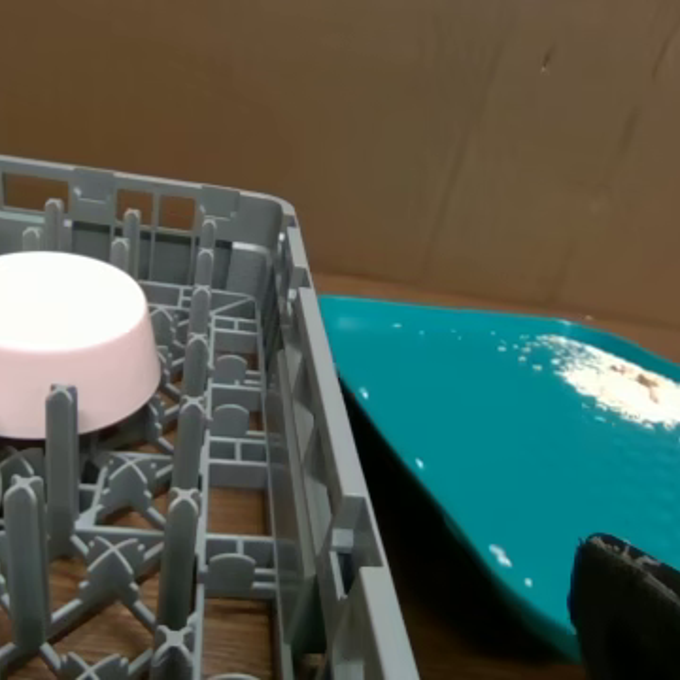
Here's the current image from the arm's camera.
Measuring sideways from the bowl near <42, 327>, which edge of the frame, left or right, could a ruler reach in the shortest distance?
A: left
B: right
A

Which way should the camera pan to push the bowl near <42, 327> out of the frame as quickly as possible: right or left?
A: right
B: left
A

